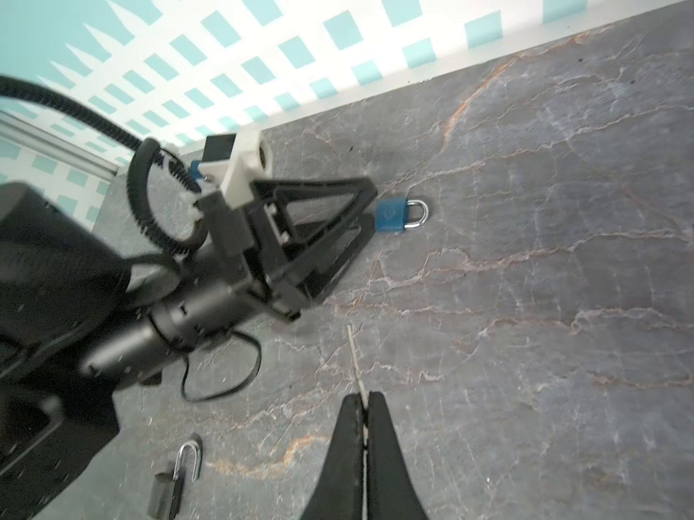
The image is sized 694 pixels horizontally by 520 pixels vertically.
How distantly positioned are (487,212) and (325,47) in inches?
9.23

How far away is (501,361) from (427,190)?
12.5cm

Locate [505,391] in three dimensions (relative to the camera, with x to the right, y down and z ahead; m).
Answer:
(0.092, 0.071, 0.165)

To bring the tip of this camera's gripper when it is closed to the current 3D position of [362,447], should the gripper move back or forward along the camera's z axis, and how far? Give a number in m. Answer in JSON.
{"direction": "back", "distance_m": 0.021}

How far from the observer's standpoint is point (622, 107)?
16.6 centimetres

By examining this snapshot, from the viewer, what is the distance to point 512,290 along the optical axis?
175mm

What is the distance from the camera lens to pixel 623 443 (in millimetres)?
134

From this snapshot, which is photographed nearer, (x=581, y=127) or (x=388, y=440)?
(x=388, y=440)

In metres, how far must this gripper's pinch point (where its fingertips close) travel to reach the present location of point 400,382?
0.113

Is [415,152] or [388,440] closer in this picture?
[388,440]

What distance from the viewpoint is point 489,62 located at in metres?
0.223

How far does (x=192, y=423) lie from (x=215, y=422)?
0.034 m

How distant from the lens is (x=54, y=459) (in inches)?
6.64

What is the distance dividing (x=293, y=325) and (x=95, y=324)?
133mm

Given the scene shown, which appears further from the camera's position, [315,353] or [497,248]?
[315,353]

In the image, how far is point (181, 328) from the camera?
18.7 cm

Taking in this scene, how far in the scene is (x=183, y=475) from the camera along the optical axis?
289 mm

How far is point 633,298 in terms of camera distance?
0.471 ft

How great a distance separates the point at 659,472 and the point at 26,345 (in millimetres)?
302

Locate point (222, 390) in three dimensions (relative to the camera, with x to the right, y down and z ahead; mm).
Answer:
(-117, 115, 290)

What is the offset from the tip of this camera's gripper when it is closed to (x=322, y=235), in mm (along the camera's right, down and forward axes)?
(-20, -62, 87)

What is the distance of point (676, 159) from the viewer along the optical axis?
147mm

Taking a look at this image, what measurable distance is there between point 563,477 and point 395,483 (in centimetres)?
14.1

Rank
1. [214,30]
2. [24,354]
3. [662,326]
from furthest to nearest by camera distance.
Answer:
[214,30] > [24,354] > [662,326]

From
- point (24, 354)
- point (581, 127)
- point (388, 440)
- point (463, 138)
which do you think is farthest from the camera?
point (463, 138)

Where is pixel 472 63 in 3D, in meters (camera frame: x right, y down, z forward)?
(0.111, -0.162, 0.244)

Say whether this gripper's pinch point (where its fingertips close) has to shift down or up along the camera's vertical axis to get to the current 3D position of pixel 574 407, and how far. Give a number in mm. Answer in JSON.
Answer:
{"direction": "down", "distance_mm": 25}
